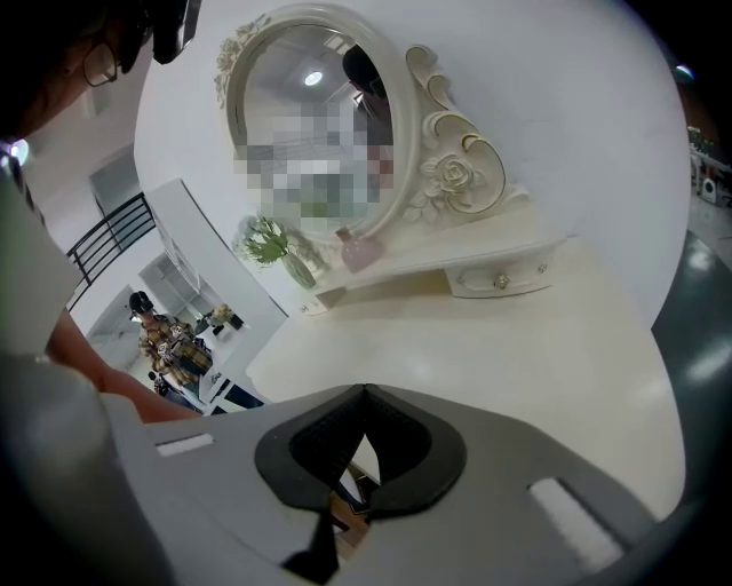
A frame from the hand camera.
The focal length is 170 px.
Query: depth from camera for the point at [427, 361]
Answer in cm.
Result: 24.2
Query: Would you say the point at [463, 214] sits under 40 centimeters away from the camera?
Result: Yes.
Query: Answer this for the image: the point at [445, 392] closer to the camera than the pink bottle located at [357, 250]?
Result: Yes.
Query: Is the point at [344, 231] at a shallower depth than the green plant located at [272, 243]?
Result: Yes.
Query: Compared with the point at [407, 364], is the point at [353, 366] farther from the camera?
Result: Yes.
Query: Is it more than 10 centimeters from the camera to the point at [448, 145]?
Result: Yes.
